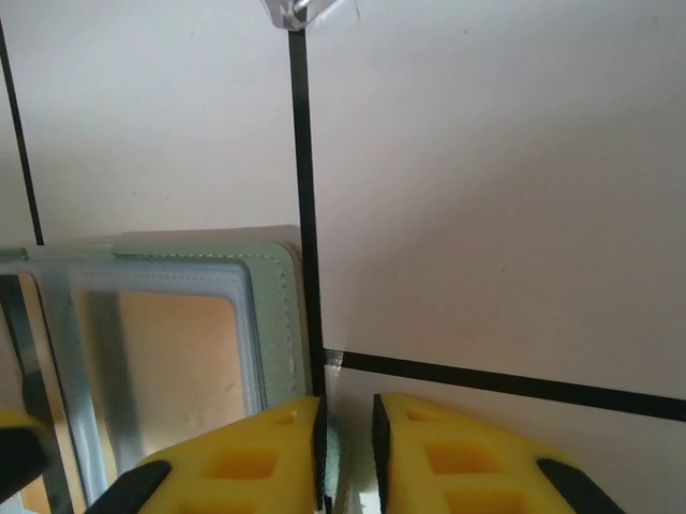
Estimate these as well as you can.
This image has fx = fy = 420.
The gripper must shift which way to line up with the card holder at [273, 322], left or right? left
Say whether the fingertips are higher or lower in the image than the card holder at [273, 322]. lower
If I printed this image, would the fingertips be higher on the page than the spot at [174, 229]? no
